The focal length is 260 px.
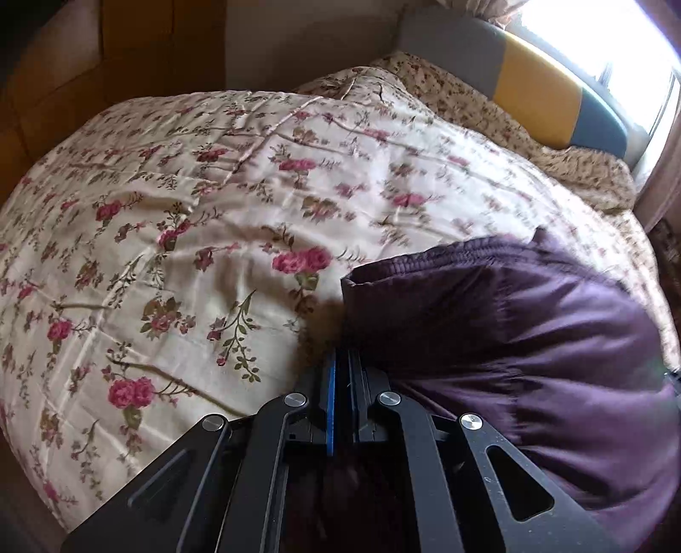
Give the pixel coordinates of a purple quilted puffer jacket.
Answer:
[531,339]

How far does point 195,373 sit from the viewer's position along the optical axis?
0.107 metres

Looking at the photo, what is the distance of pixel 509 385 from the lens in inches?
3.76

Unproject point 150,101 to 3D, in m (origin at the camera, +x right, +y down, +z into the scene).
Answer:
(-0.383, -0.368, 0.324)

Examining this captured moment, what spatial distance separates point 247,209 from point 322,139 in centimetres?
12.2

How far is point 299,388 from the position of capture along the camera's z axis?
86 mm

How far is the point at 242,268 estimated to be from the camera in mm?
141

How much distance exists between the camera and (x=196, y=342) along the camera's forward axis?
116 mm

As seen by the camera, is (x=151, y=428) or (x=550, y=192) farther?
(x=550, y=192)

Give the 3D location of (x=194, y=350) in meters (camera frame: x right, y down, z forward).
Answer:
(-0.072, 0.032, 0.113)

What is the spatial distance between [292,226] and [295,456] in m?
0.130

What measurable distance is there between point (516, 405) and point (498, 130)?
0.937m

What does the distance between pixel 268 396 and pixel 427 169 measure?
0.245 metres

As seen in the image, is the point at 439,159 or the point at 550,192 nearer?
the point at 439,159

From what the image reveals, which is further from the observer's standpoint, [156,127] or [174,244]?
[156,127]

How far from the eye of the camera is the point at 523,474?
42mm

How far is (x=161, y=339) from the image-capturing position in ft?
0.370

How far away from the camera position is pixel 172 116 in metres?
0.269

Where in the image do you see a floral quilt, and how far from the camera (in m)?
(192, 238), 0.151 m
